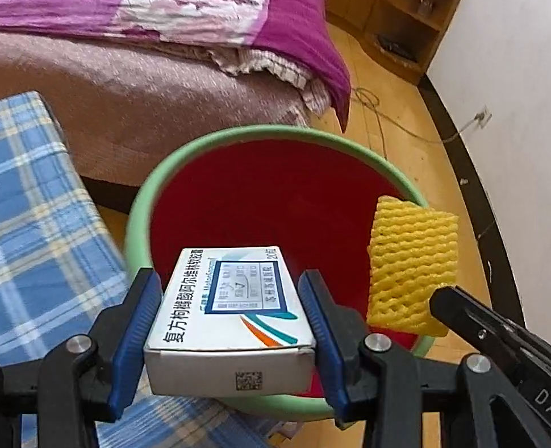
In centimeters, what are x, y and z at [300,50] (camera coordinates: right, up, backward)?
(5.1, 30.6, -56.8)

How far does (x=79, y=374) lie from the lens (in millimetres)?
67

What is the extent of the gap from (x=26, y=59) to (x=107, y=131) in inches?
9.71

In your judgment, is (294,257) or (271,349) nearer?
(271,349)

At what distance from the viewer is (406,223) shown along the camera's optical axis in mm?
200

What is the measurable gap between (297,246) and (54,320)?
280 mm

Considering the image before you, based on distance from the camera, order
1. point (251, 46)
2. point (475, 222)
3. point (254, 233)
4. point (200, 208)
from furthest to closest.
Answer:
point (475, 222)
point (251, 46)
point (254, 233)
point (200, 208)

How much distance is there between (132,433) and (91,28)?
0.702m

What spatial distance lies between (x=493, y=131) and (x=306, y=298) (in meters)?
1.590

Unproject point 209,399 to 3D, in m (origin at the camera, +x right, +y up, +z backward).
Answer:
(-0.035, -0.104, -0.185)

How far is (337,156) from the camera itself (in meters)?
0.322

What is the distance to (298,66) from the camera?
1.870 ft

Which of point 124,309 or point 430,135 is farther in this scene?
point 430,135

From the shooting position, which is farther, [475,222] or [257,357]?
[475,222]

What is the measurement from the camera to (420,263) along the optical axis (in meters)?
0.187

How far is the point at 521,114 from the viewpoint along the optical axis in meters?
1.120

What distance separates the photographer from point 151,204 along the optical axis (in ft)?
0.717

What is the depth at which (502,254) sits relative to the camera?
110.9cm

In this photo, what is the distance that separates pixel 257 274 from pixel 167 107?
53.3cm

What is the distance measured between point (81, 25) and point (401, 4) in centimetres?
217.5

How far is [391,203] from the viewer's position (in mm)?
208

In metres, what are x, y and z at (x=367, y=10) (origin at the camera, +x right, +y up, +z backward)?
(0.746, 1.581, -2.230)

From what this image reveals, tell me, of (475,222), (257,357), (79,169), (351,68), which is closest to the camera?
(257,357)
